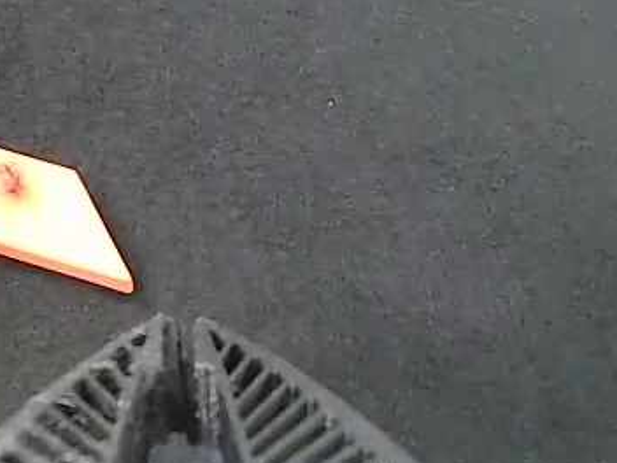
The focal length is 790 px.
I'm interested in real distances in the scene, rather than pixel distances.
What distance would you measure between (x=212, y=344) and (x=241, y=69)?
0.13 metres

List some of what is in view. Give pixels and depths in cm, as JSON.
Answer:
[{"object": "black table", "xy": [538, 93], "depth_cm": 24.5}]

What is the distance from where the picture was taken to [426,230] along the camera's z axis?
0.22 metres

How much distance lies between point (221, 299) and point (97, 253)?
0.03 meters

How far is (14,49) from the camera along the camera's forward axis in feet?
0.74

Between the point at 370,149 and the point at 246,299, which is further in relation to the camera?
the point at 370,149

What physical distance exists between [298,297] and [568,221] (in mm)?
79

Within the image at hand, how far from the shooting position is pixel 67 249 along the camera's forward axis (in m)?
0.19

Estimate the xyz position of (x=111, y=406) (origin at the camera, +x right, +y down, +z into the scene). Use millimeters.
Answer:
(-28, 25, 111)

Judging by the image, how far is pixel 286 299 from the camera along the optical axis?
0.657 feet

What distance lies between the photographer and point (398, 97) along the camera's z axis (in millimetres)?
237

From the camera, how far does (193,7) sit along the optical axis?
0.24 m

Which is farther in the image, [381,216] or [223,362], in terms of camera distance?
[381,216]

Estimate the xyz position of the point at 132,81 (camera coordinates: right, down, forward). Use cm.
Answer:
(-5.1, -4.3, 22.7)

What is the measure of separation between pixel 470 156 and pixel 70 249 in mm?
114

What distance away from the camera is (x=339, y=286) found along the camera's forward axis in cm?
20.4

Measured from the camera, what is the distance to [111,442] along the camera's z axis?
0.10 m
